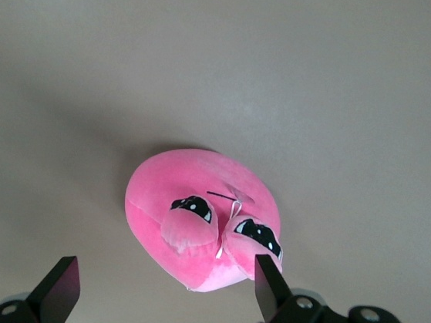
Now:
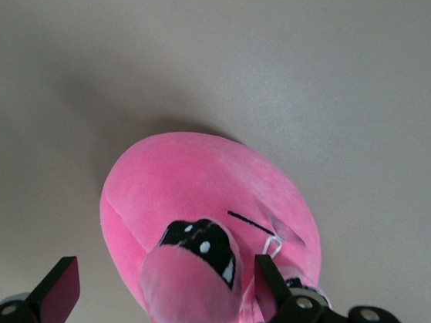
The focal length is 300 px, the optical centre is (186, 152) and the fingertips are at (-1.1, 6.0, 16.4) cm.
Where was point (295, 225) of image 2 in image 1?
[252, 194]
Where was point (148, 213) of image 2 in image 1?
[158, 202]
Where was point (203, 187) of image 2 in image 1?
[189, 180]
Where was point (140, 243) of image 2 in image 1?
[157, 221]
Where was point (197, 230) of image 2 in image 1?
[188, 200]
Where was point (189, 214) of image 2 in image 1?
[183, 196]
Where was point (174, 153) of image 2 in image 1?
[168, 164]
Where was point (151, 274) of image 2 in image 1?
[167, 225]
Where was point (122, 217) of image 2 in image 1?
[143, 209]
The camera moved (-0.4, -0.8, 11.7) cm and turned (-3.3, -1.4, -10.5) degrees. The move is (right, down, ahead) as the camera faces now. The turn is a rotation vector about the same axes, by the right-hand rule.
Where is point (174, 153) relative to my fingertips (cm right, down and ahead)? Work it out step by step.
Same point in image 1: (168, 164)
Lens distortion: small
Corrected for the turn = (168, 164) rotated by (3.3, 1.4, 10.5) degrees = (175, 144)
Disparity in y = 144 - 153 = -9 px, too small to triangulate
Depth by eye: about 22.0 cm
Right of the camera = (x - centre x) * depth / focal length = (174 - 186) * 22.0 / 300 = -0.9 cm
Down from the camera = (y - centre y) * depth / focal length = (153 - 152) * 22.0 / 300 = 0.1 cm
From the fingertips = (right, down, depth) - fingertips = (-0.9, 0.1, 22.0) - (-1.1, 6.0, 16.4) = (0.2, -5.9, 5.6) cm
Between the fingers? no
